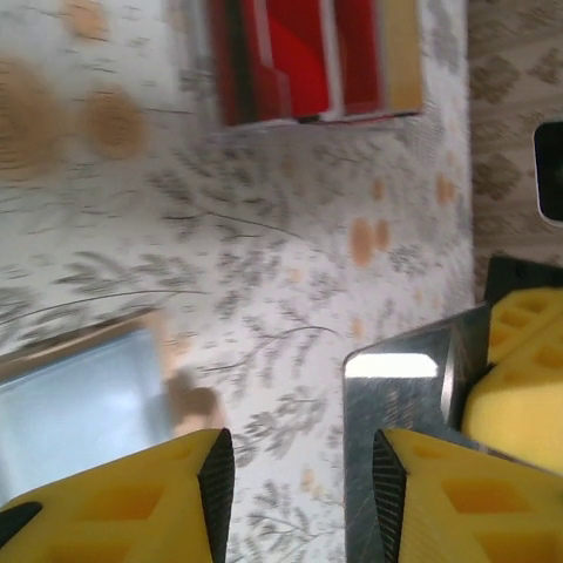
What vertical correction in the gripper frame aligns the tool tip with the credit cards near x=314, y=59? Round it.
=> 7 cm up.
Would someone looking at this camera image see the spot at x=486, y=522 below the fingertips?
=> Yes.
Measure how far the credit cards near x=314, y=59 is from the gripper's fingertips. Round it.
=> 18 cm.
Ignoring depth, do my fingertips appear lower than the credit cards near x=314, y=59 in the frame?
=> Yes.
